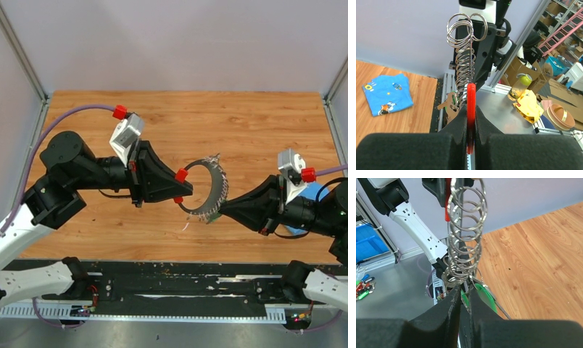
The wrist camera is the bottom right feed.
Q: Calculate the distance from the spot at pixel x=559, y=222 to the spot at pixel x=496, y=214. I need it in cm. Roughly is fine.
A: Straight line: 28 cm.
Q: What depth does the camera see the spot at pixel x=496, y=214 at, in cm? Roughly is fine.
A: Its depth is about 87 cm.
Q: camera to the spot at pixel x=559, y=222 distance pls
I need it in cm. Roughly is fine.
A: Maybe 78 cm.
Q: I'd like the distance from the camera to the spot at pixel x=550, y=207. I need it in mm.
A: It's 903 mm away.
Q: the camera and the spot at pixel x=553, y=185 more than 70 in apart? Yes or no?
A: No.
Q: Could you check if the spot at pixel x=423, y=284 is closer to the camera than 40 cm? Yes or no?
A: No.
